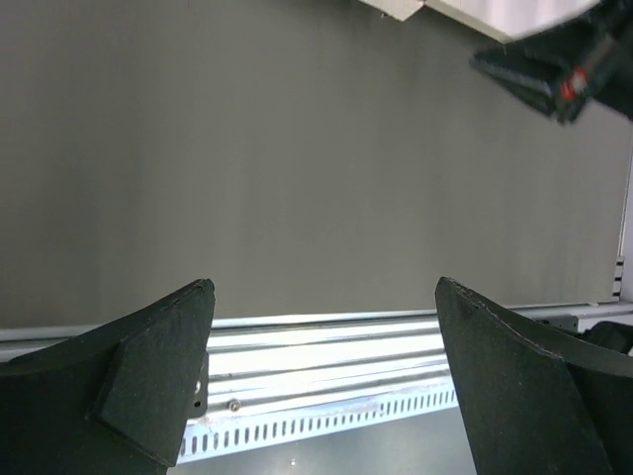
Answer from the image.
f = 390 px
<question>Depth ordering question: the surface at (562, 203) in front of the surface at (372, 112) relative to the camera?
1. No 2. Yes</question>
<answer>1</answer>
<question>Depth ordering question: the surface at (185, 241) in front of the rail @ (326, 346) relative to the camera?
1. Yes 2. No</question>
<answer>1</answer>
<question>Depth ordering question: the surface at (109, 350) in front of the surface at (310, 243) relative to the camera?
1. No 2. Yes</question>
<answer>2</answer>
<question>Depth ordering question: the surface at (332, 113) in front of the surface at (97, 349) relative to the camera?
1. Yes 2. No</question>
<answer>2</answer>
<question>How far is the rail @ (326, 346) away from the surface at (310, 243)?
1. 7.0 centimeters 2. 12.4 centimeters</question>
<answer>2</answer>
